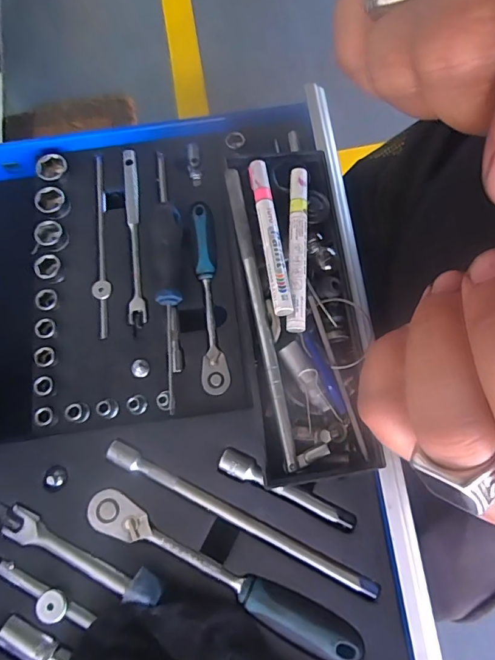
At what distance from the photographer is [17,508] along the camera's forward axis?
0.40m

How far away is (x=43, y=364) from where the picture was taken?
418 millimetres

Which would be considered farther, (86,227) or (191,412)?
(86,227)

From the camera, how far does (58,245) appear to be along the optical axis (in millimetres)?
448

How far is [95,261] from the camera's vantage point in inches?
17.69

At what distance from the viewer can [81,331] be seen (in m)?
0.43

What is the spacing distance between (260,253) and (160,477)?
210 mm

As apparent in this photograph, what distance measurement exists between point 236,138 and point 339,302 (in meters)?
0.21

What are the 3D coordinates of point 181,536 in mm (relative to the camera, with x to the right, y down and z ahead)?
(-51, 170, 379)

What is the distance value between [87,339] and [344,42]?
0.36m

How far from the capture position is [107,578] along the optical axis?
371 millimetres

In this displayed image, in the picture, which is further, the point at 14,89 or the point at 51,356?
the point at 14,89

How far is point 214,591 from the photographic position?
36.0 cm

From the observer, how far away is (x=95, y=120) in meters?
1.54

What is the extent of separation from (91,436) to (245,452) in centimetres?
13.5

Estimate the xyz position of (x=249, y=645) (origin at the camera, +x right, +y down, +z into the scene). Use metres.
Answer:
(0.004, 0.238, 0.345)

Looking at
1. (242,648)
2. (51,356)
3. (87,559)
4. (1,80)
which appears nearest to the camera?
(242,648)

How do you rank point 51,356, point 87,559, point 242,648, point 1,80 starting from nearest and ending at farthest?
point 242,648, point 87,559, point 51,356, point 1,80

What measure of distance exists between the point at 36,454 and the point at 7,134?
141.4cm

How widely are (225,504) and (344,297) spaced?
0.657ft

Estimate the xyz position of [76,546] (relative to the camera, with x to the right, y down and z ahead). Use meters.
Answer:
(-0.134, 0.174, 0.382)

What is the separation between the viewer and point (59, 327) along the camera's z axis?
1.402 ft

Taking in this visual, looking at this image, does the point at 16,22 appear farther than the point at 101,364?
Yes
